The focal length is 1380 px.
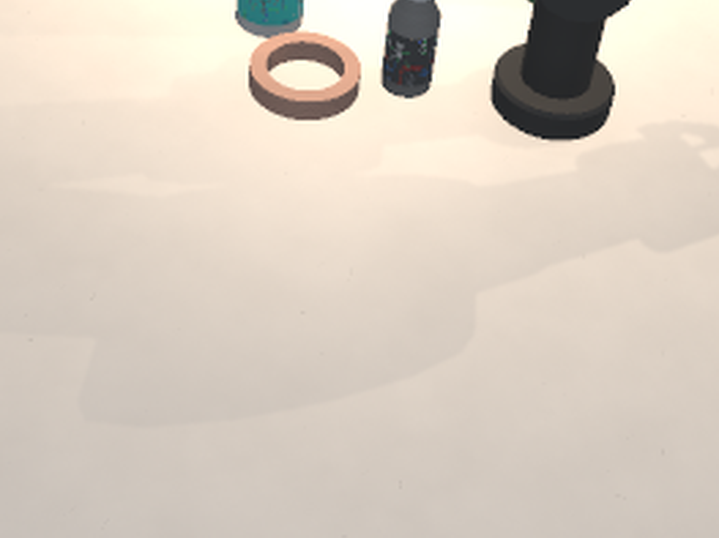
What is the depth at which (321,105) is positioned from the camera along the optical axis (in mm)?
1311

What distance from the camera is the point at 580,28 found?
125.8 centimetres

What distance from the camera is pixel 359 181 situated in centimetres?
127.1

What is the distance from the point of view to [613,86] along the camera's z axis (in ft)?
4.417

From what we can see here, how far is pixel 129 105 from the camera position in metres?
1.316
